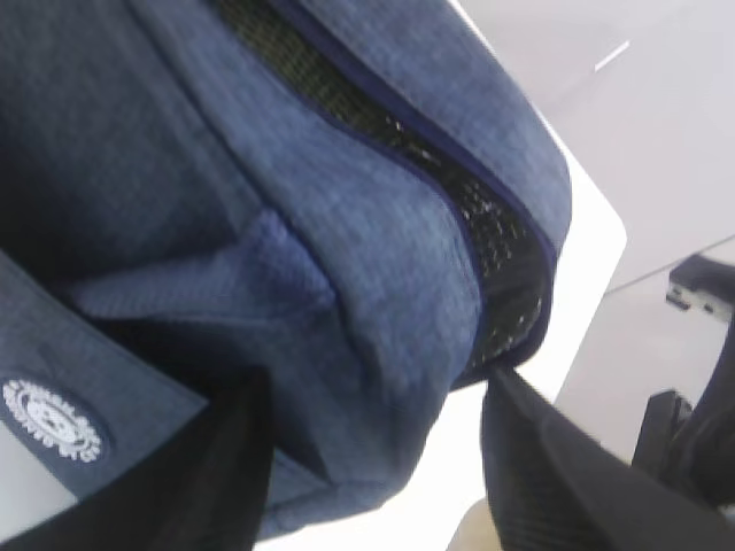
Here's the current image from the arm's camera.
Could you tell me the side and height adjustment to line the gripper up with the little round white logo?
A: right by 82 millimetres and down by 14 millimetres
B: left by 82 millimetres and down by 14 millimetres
B: left by 82 millimetres and down by 14 millimetres

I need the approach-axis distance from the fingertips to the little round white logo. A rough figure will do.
16 millimetres

